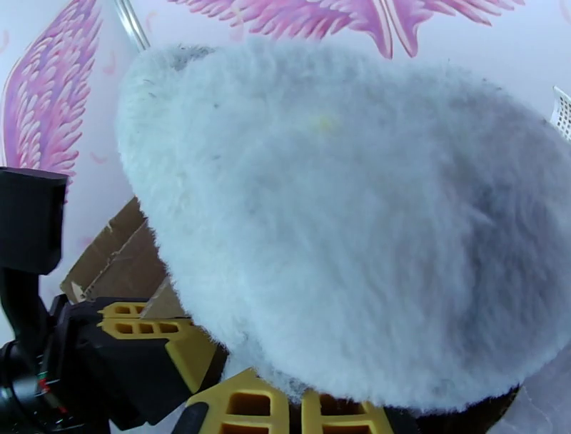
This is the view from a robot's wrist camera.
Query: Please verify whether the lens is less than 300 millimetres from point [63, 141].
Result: no
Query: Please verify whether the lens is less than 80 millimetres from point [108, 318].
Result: no
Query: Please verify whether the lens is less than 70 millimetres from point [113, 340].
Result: no
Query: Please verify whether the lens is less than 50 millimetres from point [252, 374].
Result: no
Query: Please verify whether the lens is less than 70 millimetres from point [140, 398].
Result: no
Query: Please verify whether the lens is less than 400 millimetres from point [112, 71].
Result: no
